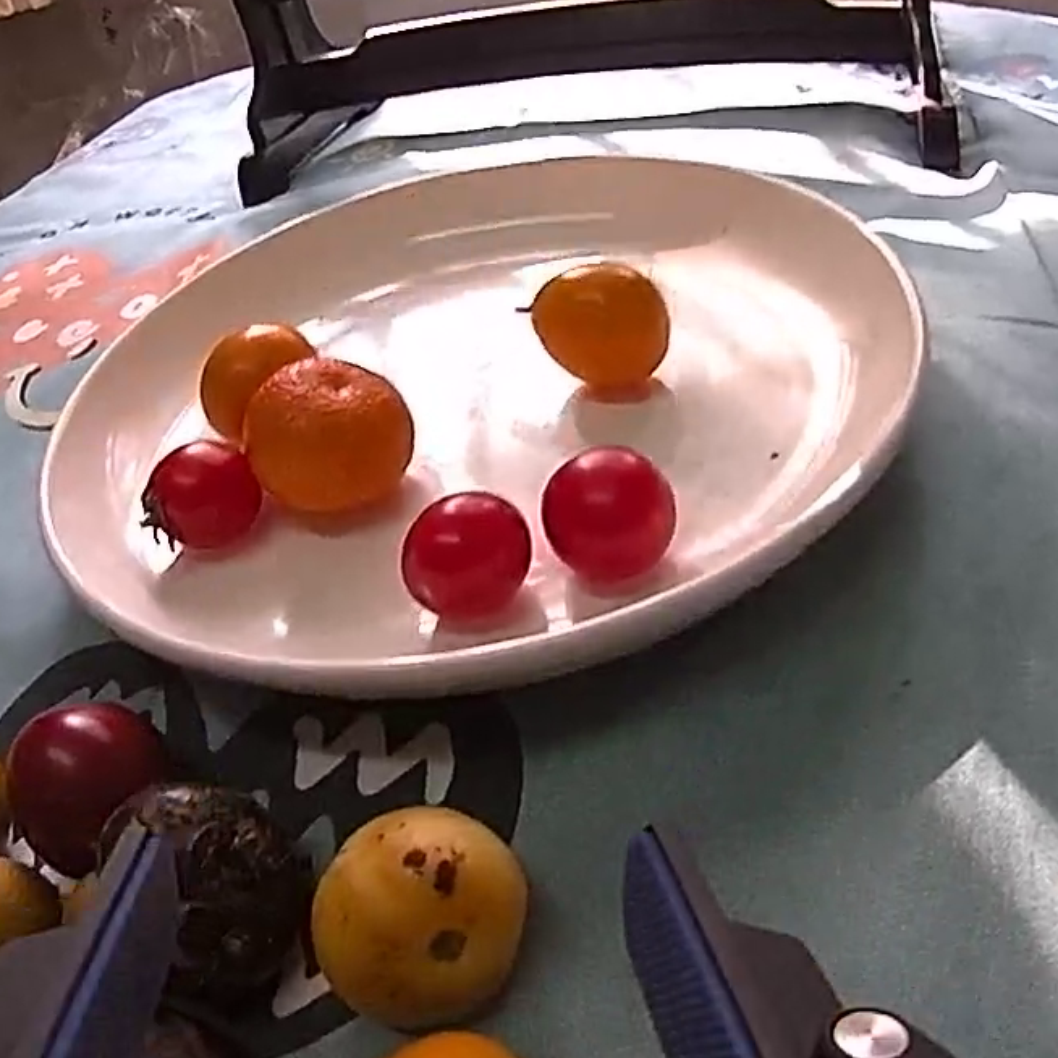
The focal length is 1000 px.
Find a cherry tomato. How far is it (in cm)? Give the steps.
Location: (612, 513)
Edge pixels: (567, 462), (651, 567)
Span in pixels = √((651 - 567)² + (567 - 462)²) = 134 px
Real span ≈ 2.9 cm
Depth = focal length × real span / span in pixels = 1000 × 2.9 / 134 = 21.6 cm
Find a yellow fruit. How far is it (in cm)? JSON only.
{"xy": [423, 900], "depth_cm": 15.7}
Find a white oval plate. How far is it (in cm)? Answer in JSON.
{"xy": [774, 418], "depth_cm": 25.3}
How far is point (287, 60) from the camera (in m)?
0.50
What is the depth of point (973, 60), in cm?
42.8
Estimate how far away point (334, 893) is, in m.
0.17
